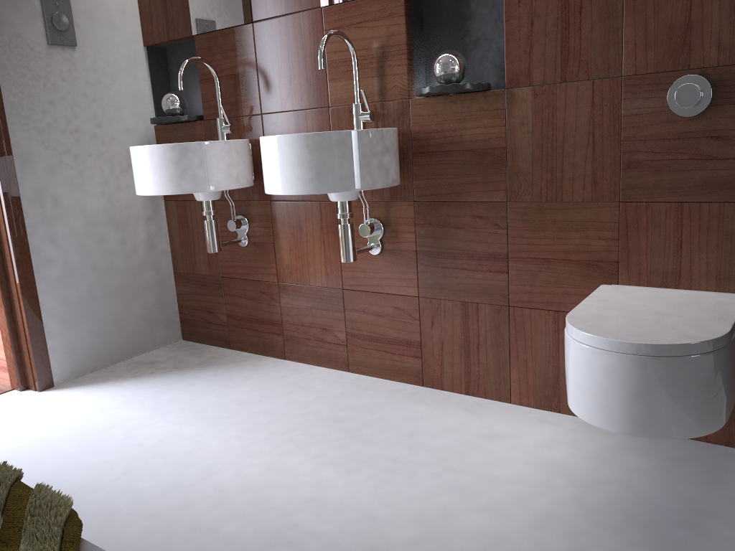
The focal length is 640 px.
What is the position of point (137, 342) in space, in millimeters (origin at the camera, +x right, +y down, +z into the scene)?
(-976, 285, 2702)

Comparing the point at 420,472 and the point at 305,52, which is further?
the point at 305,52

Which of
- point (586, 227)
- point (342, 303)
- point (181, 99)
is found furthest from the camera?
point (181, 99)

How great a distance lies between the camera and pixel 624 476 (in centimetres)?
155

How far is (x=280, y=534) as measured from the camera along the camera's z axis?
4.62ft

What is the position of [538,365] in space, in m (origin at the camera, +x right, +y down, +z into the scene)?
(0.51, 0.27, 1.91)

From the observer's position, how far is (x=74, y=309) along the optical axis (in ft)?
8.06

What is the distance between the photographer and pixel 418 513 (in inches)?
57.2

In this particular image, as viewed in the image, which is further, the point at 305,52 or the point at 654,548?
the point at 305,52

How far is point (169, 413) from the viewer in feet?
6.88

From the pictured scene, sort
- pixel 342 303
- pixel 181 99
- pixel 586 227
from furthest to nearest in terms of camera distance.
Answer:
pixel 181 99 > pixel 342 303 > pixel 586 227

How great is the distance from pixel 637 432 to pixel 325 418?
3.27 ft

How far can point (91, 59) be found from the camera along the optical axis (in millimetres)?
2445

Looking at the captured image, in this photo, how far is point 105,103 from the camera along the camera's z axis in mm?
2506

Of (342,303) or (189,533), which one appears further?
(342,303)

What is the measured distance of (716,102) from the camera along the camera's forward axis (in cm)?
150

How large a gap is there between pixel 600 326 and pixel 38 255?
77.8 inches

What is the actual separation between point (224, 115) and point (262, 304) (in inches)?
29.2

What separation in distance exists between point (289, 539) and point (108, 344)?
1523 mm

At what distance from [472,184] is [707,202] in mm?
632

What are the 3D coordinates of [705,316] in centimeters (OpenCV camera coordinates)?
(70, 8, 132)

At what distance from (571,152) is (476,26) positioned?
515 mm

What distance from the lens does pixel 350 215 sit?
1991 mm
